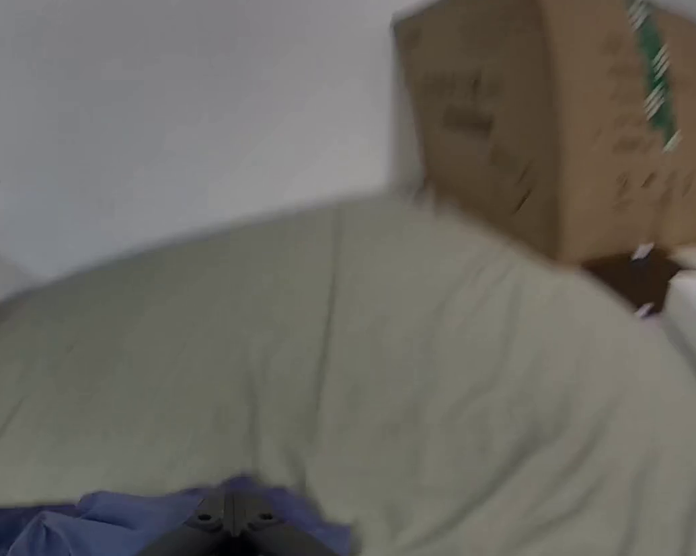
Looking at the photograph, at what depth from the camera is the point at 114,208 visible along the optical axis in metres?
0.952

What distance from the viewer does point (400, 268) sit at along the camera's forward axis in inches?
26.41

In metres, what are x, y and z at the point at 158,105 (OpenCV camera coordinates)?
(-0.466, -0.484, 0.875)

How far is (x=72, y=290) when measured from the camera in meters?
0.875

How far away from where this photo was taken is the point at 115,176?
91.6 centimetres

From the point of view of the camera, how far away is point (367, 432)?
1.184 ft

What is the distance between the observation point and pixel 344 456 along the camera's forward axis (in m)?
0.336

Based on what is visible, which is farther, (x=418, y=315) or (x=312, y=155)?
(x=312, y=155)

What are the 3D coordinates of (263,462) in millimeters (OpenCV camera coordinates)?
(-75, 180, 335)

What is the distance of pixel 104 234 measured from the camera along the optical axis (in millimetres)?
971

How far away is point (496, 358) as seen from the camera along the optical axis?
17.29 inches

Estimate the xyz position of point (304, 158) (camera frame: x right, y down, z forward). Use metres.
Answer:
(-0.105, -0.332, 1.033)

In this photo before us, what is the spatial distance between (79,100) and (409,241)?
0.925m

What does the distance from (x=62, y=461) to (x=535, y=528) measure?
1.699 feet

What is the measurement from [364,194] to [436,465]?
2.932 ft

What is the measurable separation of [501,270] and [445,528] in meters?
0.453

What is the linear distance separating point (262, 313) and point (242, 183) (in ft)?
1.826

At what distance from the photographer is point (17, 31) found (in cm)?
65.8

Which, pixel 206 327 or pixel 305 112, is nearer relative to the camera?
pixel 206 327

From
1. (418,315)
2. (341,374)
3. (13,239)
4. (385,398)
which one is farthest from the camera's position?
(13,239)

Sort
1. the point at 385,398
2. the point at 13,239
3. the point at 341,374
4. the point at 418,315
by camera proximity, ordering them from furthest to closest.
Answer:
the point at 13,239
the point at 418,315
the point at 341,374
the point at 385,398

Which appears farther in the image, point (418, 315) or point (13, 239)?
point (13, 239)

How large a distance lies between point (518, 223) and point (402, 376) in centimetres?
44.3
